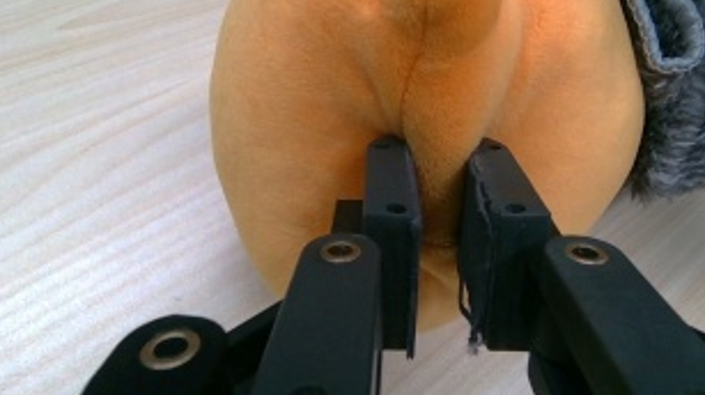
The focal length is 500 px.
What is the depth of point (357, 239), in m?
0.07
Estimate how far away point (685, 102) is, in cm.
14.5
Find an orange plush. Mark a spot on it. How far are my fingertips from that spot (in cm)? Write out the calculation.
Where the fingertips would meet: at (432, 184), depth ≈ 11.4 cm
Orange plush: at (425, 31), depth ≈ 9.2 cm
Ahead = object depth - fingertip depth = 9.2 - 11.4 = -2.2 cm
Right of the fingertips ≈ -0.3 cm
Down from the fingertips ≈ -3.0 cm
Total distance = sqrt(ahead^2 + right^2 + down^2) = sqrt((-2.2)^2 + (-0.3)^2 + (-3.0)^2) = 3.7 cm
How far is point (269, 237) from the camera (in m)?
0.12
